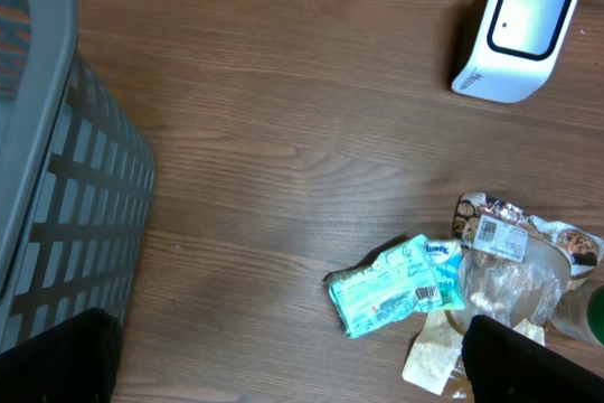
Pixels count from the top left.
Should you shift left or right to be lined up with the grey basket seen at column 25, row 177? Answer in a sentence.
For the grey basket, it's left.
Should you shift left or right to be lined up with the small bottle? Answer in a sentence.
For the small bottle, it's right.
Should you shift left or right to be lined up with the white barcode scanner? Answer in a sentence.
For the white barcode scanner, it's right.
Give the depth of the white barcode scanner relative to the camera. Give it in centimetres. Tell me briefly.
Looks like 37.8 cm.
